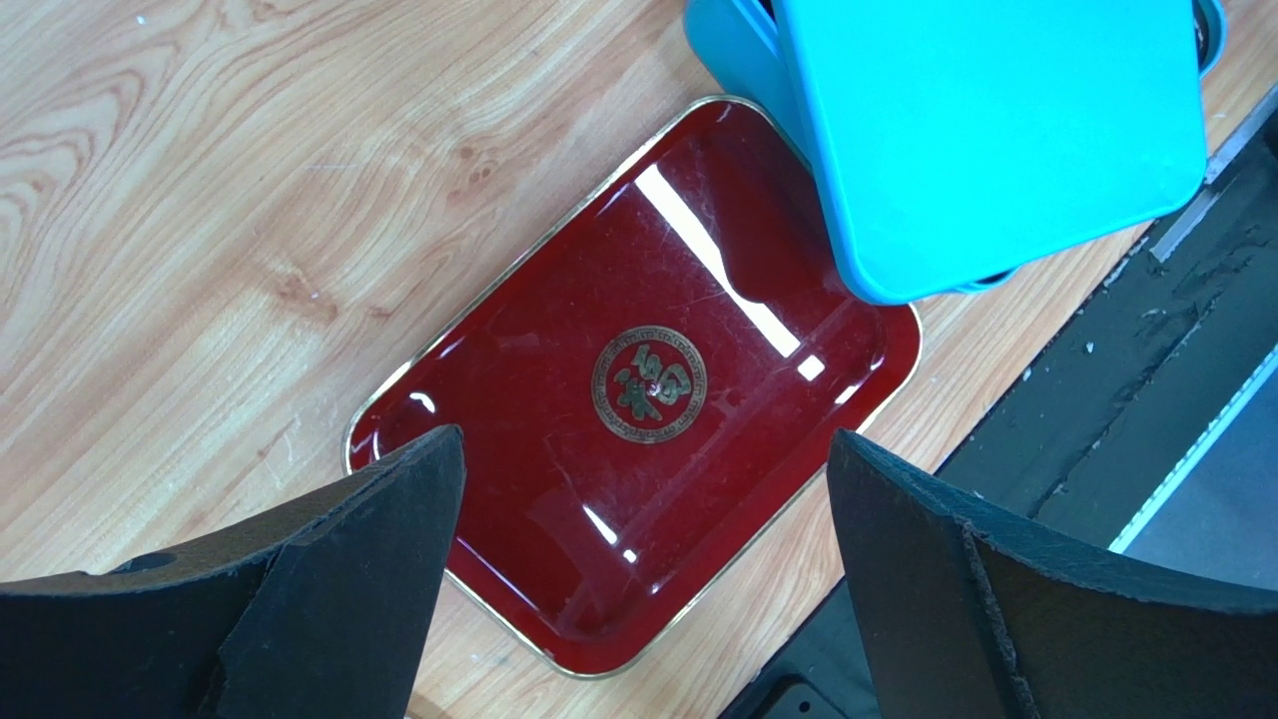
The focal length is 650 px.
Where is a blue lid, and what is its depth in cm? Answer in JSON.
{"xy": [1004, 133], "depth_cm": 24.9}
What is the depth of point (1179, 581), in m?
0.068
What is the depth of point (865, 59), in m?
0.237
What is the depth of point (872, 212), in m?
0.244
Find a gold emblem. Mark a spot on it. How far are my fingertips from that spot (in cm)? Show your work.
Where the fingertips would meet: at (644, 448), depth ≈ 14.9 cm
Gold emblem: at (650, 367), depth ≈ 30.4 cm
Ahead = object depth - fingertip depth = 30.4 - 14.9 = 15.5 cm
Right of the fingertips ≈ 0.2 cm
Down from the fingertips ≈ -1.8 cm
Distance = sqrt(ahead^2 + right^2 + down^2) = sqrt(15.5^2 + 0.2^2 + (-1.8)^2) = 15.6 cm
